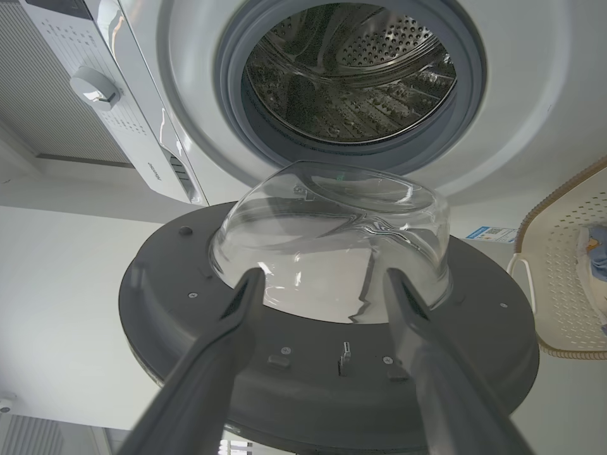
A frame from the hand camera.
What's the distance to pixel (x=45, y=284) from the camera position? 102.2 cm.
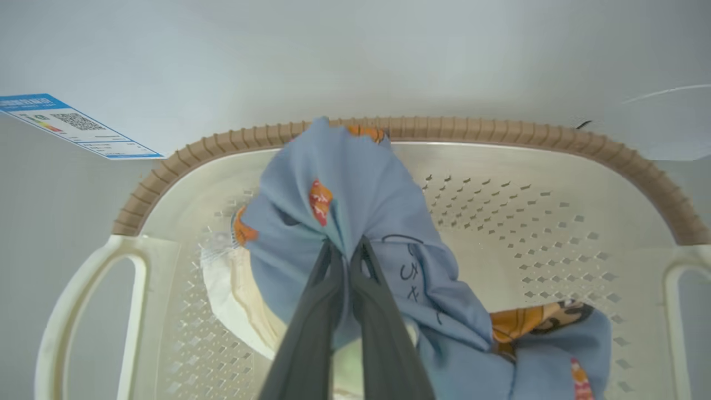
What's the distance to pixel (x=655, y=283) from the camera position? 12.8 cm.
